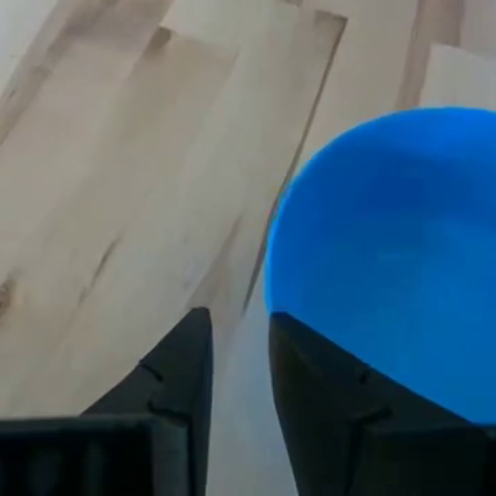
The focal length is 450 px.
what's the side-to-side gap from the fingers to the blue bowl seen at (456, 239)
No need to be exact.
right 3 inches
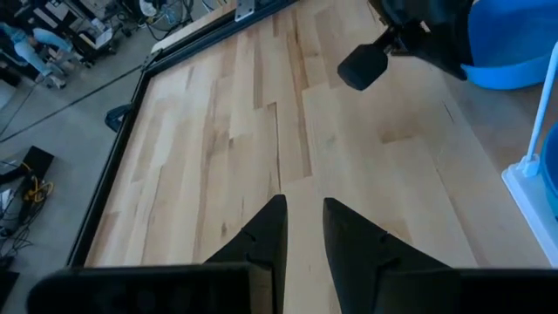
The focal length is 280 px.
what's the side-to-side gap from the fingers to the blue bowl seen at (512, 24)
No need to be exact.
right 9 inches
